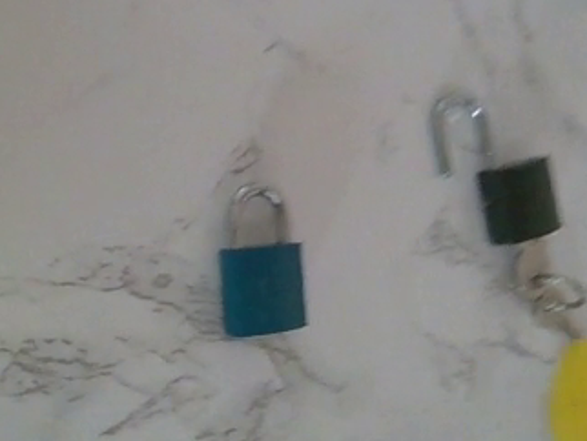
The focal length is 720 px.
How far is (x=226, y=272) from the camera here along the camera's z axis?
200 millimetres

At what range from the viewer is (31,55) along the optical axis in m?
0.171

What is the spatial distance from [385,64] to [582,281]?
13.6cm

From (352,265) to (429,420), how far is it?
6.2 cm

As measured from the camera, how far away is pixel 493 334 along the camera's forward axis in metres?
0.279

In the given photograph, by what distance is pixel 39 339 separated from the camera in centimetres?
17.1

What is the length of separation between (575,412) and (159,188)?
0.122 meters

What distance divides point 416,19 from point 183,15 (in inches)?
3.87

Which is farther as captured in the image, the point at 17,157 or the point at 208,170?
the point at 208,170

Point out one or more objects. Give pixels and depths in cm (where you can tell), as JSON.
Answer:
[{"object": "black padlock", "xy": [518, 197], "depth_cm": 27.2}, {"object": "small blue padlock", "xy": [263, 274], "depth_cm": 20.1}, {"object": "key ring", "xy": [551, 292]}]

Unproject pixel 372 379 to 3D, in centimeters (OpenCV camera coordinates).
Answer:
(2.5, 5.1, 24.0)

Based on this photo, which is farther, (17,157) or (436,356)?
(436,356)

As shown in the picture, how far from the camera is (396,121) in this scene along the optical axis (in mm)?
251

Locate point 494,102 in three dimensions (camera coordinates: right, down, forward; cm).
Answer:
(7.7, -4.6, 28.6)

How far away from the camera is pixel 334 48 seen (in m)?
0.235

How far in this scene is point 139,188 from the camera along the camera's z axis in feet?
0.621

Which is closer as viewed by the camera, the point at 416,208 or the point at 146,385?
the point at 146,385

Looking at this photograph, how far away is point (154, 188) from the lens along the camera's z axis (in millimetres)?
192
